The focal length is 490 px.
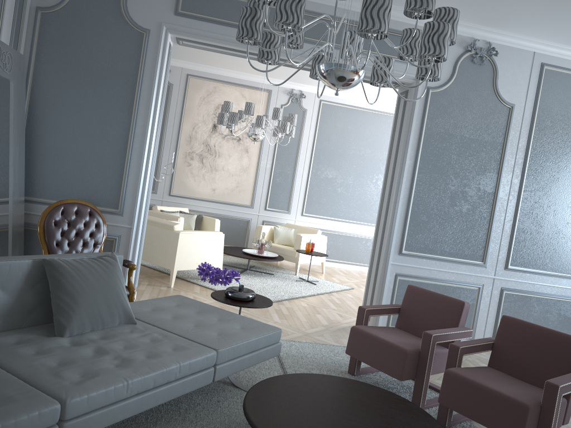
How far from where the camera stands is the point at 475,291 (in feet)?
14.3

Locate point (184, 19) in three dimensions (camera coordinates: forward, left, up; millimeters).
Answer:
(3812, 780, 1436)

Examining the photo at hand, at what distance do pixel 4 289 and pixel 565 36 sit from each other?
14.3 feet

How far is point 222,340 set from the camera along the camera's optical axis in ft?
7.98

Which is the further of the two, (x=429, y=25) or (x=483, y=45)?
(x=483, y=45)

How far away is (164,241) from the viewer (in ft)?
16.4

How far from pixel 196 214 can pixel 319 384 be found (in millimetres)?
4891

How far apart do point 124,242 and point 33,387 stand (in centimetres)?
222

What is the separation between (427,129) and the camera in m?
4.18

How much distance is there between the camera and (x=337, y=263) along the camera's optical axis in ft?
26.0

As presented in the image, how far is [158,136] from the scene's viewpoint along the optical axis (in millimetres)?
4060

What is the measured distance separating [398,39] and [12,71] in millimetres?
2919

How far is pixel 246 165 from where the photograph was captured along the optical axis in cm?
759

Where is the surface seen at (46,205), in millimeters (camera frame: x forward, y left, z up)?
(3740, 1812, -4)

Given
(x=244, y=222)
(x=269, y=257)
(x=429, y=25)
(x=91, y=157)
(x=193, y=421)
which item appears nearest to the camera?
(x=429, y=25)

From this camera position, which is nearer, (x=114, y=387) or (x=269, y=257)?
(x=114, y=387)

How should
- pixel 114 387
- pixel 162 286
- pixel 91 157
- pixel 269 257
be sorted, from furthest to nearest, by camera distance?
pixel 269 257, pixel 162 286, pixel 91 157, pixel 114 387

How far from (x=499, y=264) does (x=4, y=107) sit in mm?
4077

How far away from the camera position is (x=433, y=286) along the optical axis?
4.29 meters

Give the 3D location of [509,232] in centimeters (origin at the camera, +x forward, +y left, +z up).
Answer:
(437, -198, -24)

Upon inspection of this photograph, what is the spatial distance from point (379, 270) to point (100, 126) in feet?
8.34

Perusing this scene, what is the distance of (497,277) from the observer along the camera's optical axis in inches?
172
